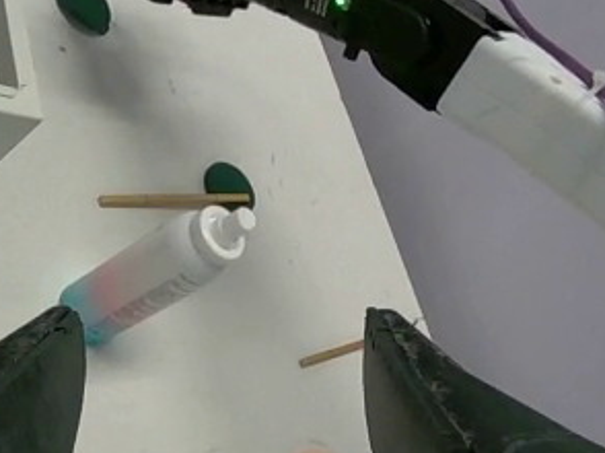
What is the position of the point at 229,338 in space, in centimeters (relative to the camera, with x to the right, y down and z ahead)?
(-5.8, 8.7, 62.8)

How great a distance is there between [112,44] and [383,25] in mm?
283

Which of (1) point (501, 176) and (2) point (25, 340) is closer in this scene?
(2) point (25, 340)

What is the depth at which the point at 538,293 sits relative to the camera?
84.8 cm

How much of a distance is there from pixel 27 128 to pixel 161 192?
240 millimetres

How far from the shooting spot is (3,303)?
1.604ft

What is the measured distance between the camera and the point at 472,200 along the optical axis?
89.6 cm

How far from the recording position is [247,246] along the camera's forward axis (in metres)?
0.694

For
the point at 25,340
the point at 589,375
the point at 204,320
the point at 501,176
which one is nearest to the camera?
the point at 25,340

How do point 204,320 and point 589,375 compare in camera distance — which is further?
point 589,375

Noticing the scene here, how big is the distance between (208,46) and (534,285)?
0.410 m

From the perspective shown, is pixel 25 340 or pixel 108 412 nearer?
pixel 25 340

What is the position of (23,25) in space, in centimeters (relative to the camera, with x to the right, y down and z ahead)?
(-14.7, -10.5, 41.6)

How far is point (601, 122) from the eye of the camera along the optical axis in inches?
17.55

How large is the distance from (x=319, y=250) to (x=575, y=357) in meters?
0.282

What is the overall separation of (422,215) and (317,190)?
0.555 feet

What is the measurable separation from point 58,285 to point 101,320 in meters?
0.048

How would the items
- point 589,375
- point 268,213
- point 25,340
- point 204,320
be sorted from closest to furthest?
point 25,340, point 204,320, point 268,213, point 589,375

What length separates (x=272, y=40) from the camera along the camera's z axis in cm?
87.2

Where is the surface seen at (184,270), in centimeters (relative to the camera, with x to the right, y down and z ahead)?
(-6.7, 2.5, 45.5)

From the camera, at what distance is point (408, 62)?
48.2 cm

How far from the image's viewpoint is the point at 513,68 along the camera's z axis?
0.459 m

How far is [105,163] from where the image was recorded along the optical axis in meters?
0.605
